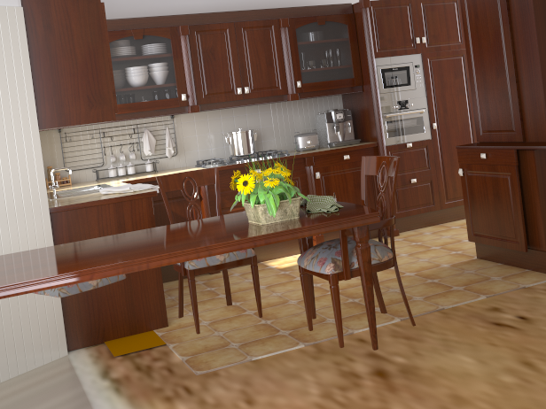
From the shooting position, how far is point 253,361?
3.98m

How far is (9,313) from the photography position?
4.29 m

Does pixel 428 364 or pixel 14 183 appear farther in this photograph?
pixel 14 183

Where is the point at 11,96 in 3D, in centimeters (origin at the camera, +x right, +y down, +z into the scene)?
(-141, -58, 429)

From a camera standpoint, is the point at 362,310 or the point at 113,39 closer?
the point at 362,310

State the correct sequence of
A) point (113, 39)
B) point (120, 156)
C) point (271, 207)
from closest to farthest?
point (271, 207) → point (113, 39) → point (120, 156)

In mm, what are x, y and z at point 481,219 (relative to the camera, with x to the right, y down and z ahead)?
(1396, 100, 5206)

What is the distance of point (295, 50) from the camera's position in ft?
21.1

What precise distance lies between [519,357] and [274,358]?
1185 mm

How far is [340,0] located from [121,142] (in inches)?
93.4

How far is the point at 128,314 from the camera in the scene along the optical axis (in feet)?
15.6

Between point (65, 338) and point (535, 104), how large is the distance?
10.2 feet

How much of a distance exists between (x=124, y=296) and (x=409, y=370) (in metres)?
1.90

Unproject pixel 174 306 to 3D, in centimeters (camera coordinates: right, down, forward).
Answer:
(-64, 66, 531)

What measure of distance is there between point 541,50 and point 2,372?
3534 mm

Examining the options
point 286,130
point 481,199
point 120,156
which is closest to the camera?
point 481,199

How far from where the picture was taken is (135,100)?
6.02 meters

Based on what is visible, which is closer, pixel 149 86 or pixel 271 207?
pixel 271 207

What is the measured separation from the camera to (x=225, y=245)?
2.91 m

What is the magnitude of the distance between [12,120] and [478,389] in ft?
9.02

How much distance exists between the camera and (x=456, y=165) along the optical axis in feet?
22.8

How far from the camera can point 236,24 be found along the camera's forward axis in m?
6.25

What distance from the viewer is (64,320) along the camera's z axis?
15.1 feet
